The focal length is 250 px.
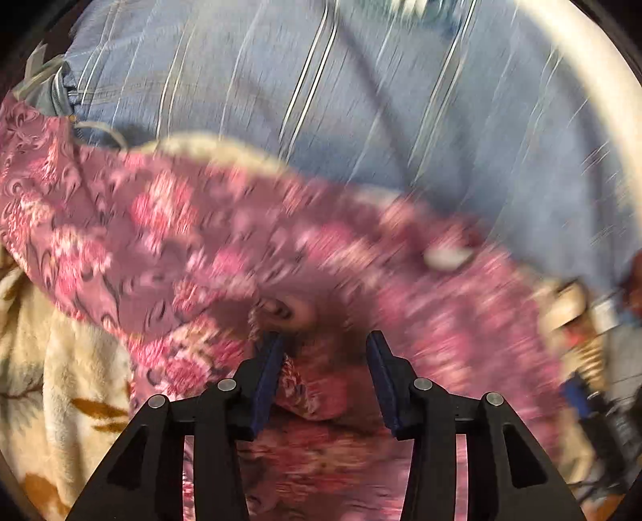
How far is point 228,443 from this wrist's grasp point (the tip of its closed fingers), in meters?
0.085

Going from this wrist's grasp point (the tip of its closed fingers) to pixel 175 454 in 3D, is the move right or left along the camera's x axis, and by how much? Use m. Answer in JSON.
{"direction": "left", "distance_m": 0.045}

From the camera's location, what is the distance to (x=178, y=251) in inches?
7.21

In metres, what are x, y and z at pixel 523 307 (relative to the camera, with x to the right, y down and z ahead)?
(0.292, 0.054, 0.267)

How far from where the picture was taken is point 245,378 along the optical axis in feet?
0.259

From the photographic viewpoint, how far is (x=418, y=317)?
0.212 meters

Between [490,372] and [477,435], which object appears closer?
[477,435]

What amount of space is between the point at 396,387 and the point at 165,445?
0.252ft

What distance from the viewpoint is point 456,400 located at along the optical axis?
0.220 feet

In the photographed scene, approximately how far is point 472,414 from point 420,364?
127 millimetres

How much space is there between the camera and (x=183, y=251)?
0.604 feet

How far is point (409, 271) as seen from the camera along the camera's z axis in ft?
0.790

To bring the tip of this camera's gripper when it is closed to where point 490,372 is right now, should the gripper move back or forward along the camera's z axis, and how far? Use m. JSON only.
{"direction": "forward", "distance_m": 0.067}

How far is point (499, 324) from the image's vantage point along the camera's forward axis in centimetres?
24.0

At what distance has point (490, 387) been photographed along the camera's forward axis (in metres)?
0.185

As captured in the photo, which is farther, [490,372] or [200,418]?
[490,372]

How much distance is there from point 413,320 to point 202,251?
0.193 meters

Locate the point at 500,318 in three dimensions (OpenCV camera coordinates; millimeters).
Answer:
(222, 60, 245)

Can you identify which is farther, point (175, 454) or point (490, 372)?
point (490, 372)

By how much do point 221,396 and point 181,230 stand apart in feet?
0.547

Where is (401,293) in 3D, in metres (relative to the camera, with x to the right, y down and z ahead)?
(0.074, 0.021, 0.222)

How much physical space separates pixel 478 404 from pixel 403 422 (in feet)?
0.094

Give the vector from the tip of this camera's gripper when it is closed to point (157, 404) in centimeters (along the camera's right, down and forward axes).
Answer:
(-5.3, 0.9, -7.2)

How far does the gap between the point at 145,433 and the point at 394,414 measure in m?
0.079

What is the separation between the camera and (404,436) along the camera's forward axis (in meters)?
0.062
